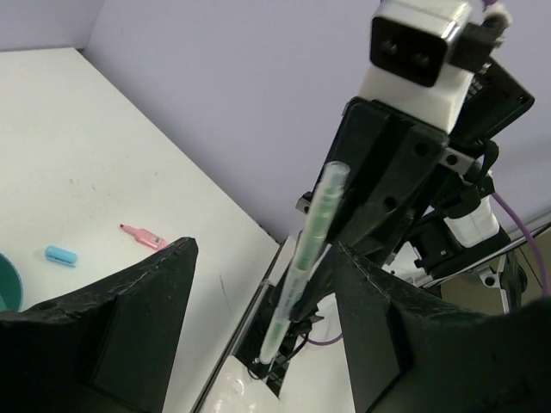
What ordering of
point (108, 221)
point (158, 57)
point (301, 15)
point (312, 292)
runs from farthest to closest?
point (158, 57)
point (301, 15)
point (108, 221)
point (312, 292)

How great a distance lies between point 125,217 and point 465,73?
591 mm

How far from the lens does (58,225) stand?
1.742ft

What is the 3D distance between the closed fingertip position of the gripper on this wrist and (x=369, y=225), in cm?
7.0

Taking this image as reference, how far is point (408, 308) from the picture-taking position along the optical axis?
0.241 feet

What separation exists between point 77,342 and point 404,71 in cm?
19.3

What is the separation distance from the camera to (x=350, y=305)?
111mm

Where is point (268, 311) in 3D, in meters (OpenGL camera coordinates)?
(-0.015, -0.211, -0.696)

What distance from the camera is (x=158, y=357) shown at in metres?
0.106

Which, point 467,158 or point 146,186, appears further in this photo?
point 146,186

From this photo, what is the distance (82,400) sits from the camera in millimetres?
70

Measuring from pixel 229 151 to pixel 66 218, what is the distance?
0.414 meters

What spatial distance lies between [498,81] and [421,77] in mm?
83

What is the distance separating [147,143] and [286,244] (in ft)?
1.385

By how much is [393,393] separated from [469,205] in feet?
0.941

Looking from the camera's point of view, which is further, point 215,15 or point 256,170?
point 256,170

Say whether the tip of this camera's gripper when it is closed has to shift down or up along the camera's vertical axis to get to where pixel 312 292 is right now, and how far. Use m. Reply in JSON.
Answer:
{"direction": "down", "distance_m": 0.028}

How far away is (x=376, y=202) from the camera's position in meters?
0.187

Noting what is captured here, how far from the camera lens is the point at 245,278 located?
29.01 inches

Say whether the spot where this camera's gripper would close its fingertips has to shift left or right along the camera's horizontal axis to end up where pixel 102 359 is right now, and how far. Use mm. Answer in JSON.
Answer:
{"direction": "left", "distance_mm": 31}

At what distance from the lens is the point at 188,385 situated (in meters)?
0.523

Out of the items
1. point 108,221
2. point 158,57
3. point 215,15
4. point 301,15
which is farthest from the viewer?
point 158,57

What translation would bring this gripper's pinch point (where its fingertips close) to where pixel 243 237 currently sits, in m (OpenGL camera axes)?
(-0.071, -0.049, -0.660)

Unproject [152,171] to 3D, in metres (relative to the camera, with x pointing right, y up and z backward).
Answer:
(-0.268, 0.083, -0.737)

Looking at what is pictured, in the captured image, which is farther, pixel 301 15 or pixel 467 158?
pixel 301 15

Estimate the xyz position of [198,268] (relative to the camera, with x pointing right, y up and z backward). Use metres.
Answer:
(-0.152, -0.117, -0.666)

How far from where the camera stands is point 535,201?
676 millimetres
